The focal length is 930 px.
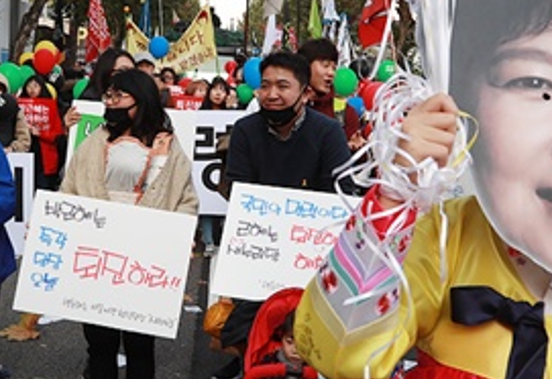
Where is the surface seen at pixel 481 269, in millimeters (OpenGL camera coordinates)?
(397, -157, -1839)

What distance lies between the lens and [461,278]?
6.03 feet

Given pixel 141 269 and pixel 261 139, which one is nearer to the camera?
pixel 141 269

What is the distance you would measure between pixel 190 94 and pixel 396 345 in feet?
36.4

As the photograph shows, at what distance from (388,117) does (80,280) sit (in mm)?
2937

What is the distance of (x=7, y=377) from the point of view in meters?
5.56

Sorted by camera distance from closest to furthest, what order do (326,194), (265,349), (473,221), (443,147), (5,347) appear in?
(443,147) → (473,221) → (265,349) → (326,194) → (5,347)

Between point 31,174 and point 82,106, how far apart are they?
2.29 meters

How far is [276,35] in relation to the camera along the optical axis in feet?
43.1

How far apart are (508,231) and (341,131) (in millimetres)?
3553

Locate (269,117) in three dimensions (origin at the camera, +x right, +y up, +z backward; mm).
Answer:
(-36, 387, -5023)

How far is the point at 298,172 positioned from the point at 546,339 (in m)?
3.41

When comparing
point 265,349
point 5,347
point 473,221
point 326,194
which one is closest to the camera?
point 473,221

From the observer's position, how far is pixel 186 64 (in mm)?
15263

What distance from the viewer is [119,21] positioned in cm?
4628

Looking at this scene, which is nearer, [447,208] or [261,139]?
[447,208]

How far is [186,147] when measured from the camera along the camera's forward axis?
8432 mm

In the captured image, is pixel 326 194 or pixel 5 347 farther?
pixel 5 347

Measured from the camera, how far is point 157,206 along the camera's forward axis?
4.50 m

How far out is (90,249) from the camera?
14.3 feet

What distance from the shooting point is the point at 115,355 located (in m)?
4.53

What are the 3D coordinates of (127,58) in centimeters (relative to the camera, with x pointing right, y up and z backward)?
(-142, 125, -883)

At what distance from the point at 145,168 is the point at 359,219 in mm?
3016
